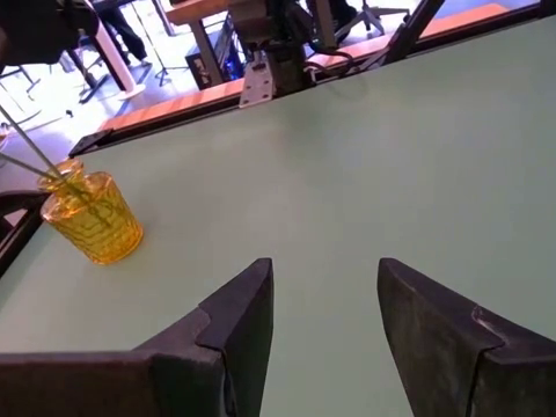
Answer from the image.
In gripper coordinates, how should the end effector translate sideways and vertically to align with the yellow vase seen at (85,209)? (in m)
The sideways and vertical offset from the gripper's axis to the yellow vase seen at (85,209) is 0.204 metres left and 0.061 metres down.
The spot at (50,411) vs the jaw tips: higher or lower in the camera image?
In the camera image, the spot at (50,411) appears lower than the jaw tips.
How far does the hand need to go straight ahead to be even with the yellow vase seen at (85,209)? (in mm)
The forward offset of the yellow vase seen at (85,209) from the gripper's fingertips along the gripper's pointing direction is 232 millimetres.
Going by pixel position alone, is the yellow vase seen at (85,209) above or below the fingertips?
In the image, the yellow vase seen at (85,209) is above the fingertips.
